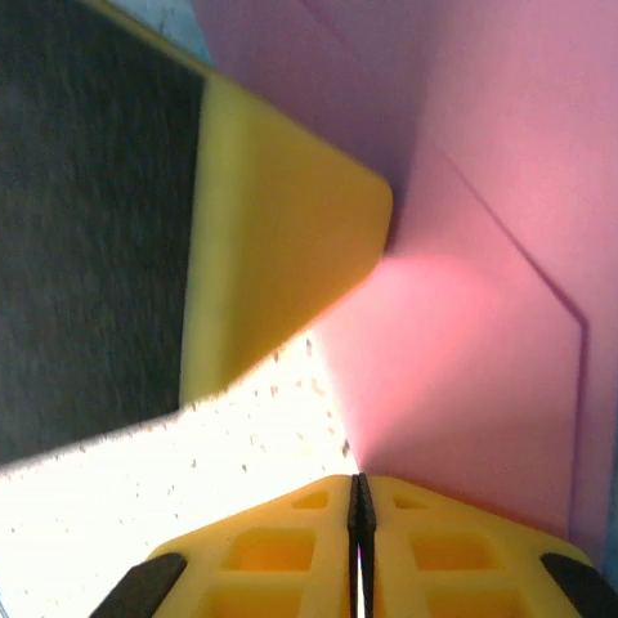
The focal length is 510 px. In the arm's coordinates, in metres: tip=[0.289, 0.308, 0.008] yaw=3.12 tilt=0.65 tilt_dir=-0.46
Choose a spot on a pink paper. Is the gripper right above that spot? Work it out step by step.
Pink paper: at (495, 108)
Where the gripper would land: (368, 495)
Error right in the image ≈ 0.022 m
Error up in the image ≈ 0.065 m
Image right, in the arm's axes = (cos(yaw), sin(yaw)) = (cos(3.12), sin(3.12)) = (-1.000, 0.022)
Image up, in the arm's axes = (-sin(yaw), cos(yaw)) = (-0.022, -1.000)
Move = error right × image right + error up × image up = 0.022 × (-1.000, 0.022) + 0.065 × (-0.022, -1.000) = (-0.023, -0.065) m
Goal = tip + move = (0.289, 0.308) + (-0.023, -0.065) = (0.266, 0.243) m
Distance to move = √((-0.023)² + (-0.065)²) = 0.069 m
Lined up (within 0.02 m)? 0.069 ≥ 0.02, so no
